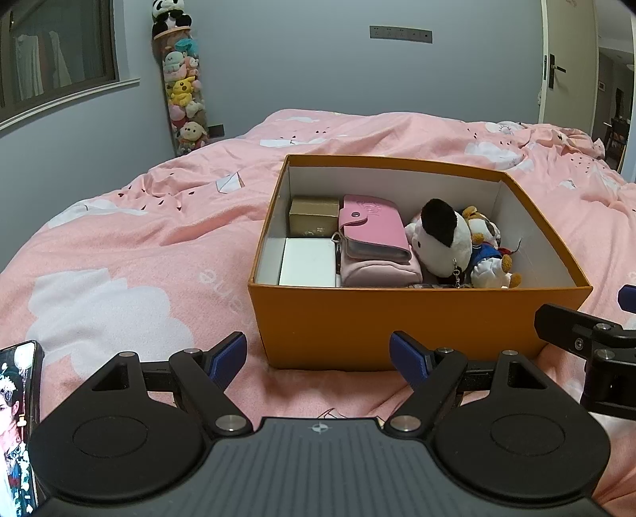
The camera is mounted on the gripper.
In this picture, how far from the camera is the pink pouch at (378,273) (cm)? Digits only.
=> 30
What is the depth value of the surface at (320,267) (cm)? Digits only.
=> 32
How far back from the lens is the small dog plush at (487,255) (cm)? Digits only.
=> 31
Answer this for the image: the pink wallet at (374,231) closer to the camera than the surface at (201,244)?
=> no
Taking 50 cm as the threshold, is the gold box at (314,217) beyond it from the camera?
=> no
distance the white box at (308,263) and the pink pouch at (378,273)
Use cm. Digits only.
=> 8
